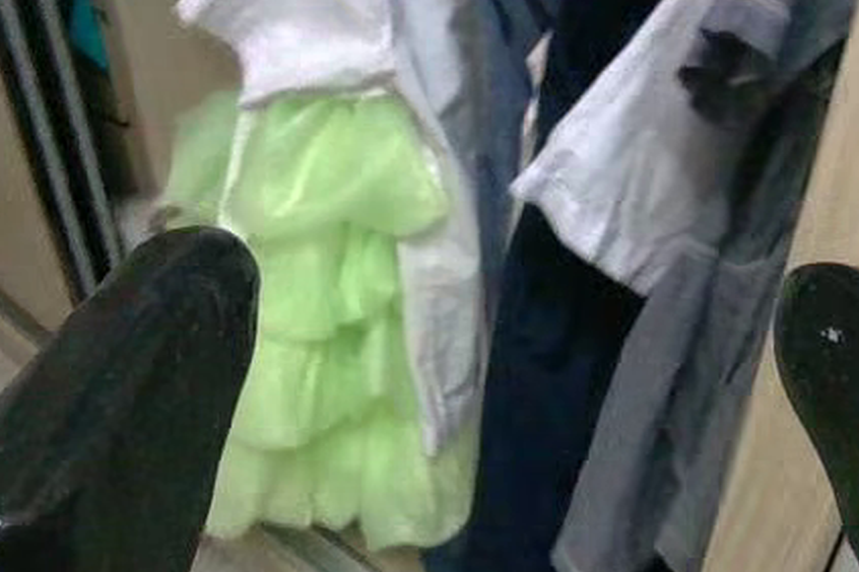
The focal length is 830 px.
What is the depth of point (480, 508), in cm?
70.4
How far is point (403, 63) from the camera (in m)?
0.58
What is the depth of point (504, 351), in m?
0.62
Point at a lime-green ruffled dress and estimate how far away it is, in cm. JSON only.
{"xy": [321, 181], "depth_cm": 61.5}
